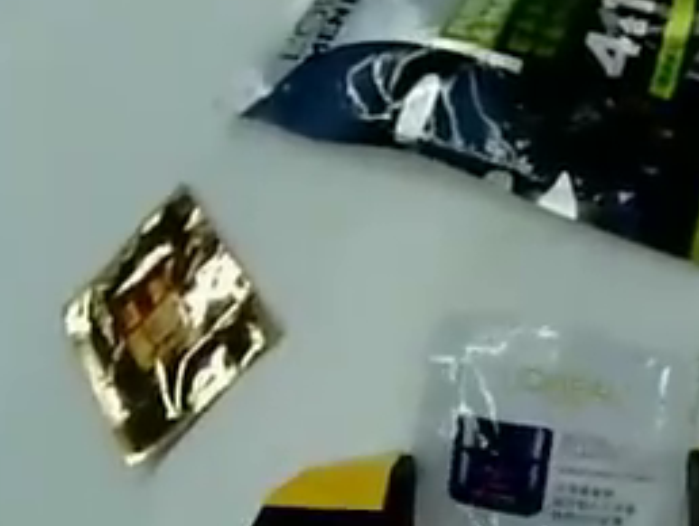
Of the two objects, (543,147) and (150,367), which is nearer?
(543,147)

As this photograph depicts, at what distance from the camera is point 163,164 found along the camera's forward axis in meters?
0.188

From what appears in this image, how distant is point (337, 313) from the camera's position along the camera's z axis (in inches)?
5.92

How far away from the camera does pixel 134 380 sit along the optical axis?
0.542 ft

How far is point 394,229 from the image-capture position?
0.153 meters

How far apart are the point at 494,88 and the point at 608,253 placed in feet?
0.188

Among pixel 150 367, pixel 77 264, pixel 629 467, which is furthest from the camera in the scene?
pixel 77 264

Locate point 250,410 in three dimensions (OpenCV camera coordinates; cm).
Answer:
(-2.8, 3.9, 15.0)

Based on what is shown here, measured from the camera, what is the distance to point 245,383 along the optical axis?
15.3cm

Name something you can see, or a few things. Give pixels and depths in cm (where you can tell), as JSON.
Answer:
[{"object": "clear sachet", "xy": [554, 454]}, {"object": "gold sachet", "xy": [166, 321], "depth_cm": 16.7}, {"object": "green pouch", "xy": [529, 66], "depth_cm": 15.2}, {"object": "table", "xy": [17, 61]}]

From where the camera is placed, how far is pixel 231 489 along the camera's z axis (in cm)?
14.5

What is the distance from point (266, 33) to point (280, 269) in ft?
0.291

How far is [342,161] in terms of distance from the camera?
0.540 feet

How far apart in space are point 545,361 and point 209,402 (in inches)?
3.58

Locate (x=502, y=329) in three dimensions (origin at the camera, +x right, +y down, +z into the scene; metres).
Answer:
(0.037, 0.016, 0.135)

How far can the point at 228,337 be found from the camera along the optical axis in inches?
6.25

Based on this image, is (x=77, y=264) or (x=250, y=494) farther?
(x=77, y=264)

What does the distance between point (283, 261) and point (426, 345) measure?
0.155ft
